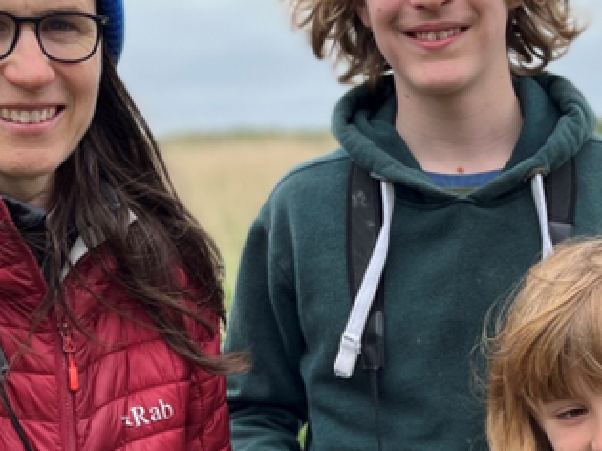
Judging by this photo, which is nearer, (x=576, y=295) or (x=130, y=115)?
(x=576, y=295)

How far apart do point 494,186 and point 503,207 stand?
5cm

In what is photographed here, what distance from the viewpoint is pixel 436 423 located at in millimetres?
1835

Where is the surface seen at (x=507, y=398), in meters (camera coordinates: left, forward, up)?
(-0.28, 1.65, -0.23)

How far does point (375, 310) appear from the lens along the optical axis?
187 centimetres

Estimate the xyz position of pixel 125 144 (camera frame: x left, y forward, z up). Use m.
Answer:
(0.25, 1.85, 0.12)

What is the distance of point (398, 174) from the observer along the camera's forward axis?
6.12 feet

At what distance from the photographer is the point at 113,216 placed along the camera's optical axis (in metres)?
1.70

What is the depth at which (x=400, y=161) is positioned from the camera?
1909 mm

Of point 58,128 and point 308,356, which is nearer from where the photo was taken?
point 58,128

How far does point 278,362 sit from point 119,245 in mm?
467

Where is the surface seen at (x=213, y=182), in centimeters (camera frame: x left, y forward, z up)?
(111, 1612, 54)

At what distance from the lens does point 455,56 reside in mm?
1858

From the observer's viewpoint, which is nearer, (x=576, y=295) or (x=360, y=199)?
(x=576, y=295)

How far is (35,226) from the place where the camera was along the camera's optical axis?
1663 millimetres

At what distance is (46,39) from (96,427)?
49 cm

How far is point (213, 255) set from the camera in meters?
1.85

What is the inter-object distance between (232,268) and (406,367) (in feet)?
22.6

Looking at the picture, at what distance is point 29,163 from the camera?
1.59m

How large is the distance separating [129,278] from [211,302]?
166 mm

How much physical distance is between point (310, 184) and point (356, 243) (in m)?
0.14
